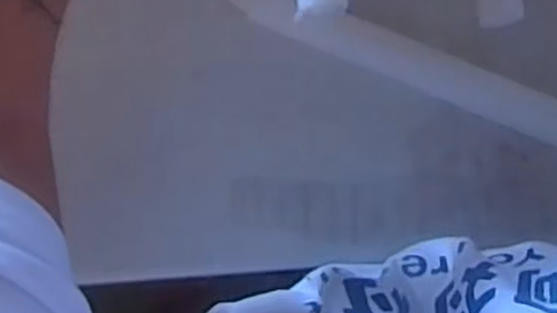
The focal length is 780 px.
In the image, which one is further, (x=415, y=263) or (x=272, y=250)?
(x=272, y=250)

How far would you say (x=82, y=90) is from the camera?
1.278ft

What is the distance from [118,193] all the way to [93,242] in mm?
27

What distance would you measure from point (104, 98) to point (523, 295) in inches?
8.75

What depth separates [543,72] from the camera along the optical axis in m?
0.397

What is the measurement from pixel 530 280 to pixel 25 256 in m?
0.191

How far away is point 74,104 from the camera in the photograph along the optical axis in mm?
389

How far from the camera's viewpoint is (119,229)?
0.396 m

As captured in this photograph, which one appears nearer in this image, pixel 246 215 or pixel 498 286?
pixel 498 286

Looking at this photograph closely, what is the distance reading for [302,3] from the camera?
0.345 m

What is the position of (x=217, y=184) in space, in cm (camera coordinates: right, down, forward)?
(-3.1, 1.5, 40.8)

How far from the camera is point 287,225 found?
0.409m

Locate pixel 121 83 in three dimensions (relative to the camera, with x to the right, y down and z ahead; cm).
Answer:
(-7.6, -3.5, 39.6)

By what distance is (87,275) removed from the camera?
38.8cm

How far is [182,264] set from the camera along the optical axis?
403 millimetres

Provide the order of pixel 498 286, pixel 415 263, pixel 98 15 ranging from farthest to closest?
1. pixel 98 15
2. pixel 415 263
3. pixel 498 286

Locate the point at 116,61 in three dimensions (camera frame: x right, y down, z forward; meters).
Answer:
(-0.078, -0.046, 0.394)

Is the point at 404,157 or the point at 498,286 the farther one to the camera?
the point at 404,157

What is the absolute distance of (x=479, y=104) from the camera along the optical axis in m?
0.405

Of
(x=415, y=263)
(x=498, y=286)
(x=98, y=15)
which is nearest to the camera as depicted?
(x=498, y=286)

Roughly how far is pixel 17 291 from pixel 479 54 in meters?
0.271

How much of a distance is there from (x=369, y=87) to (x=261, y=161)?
0.226ft

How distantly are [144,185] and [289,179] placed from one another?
0.074 metres
